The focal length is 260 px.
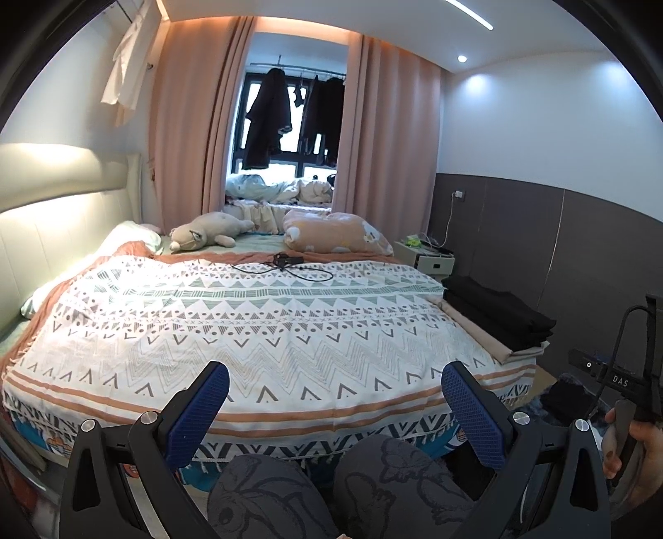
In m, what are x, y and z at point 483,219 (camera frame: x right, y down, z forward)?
(1.190, -0.542, 1.719)

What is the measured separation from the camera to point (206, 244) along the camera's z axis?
1375 mm

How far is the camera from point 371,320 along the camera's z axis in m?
0.75

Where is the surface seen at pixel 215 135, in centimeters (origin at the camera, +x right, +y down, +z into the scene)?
(-84.4, -108.7, 145.1)

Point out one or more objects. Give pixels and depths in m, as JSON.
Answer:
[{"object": "patterned bedspread", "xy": [248, 324], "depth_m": 0.653}]

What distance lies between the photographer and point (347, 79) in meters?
1.56

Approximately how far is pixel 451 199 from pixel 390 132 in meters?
0.80

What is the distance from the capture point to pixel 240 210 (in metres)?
1.83

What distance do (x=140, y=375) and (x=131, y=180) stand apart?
1721 millimetres

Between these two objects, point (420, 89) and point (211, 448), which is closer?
point (211, 448)

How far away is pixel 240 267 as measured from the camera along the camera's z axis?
42.14 inches

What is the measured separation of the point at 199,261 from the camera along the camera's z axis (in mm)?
1048

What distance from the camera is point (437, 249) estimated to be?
2.03 m

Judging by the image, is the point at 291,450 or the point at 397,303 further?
the point at 397,303

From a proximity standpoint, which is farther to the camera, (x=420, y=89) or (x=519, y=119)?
(x=420, y=89)

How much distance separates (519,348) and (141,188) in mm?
2352

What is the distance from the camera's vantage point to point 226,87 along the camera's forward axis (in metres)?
1.30

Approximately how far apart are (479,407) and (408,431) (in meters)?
0.48
